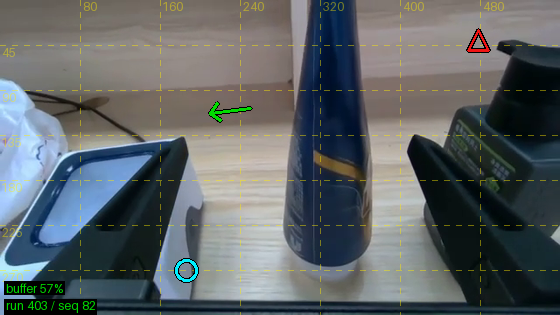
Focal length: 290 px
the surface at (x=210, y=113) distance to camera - 40.7 cm
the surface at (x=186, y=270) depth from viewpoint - 18.2 cm
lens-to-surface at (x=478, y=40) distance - 42.6 cm
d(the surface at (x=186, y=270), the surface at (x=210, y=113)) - 26.6 cm
